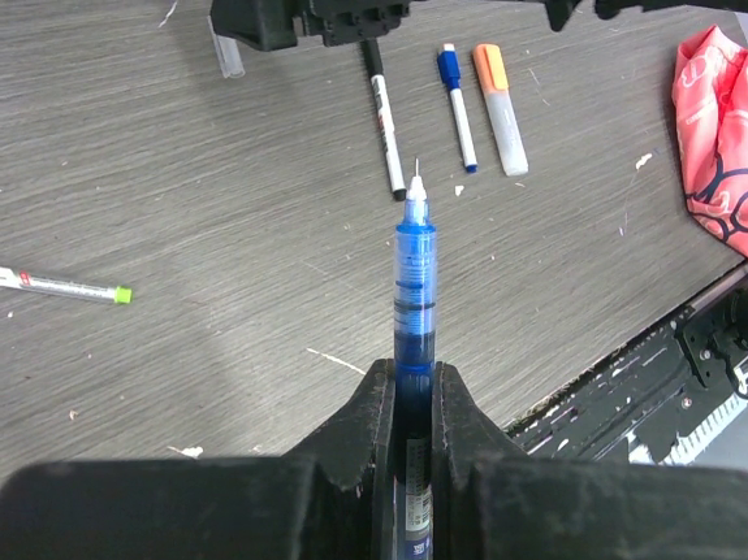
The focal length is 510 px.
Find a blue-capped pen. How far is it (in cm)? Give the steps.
Location: (449, 68)
Opposite edges: (443, 46), (474, 171)
Apparent size = √((474 − 443)² + (171 − 46)²) = 129 px
Physical size ≈ 10.8 cm
Depth = focal length × physical size / apparent size = 510 × 10.8 / 129 = 42.7 cm
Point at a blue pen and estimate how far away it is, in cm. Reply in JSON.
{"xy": [414, 298], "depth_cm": 11.3}
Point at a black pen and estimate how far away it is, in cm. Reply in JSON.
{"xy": [371, 55], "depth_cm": 39.6}
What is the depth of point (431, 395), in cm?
11.2
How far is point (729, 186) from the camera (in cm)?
51.0
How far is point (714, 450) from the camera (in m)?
0.52
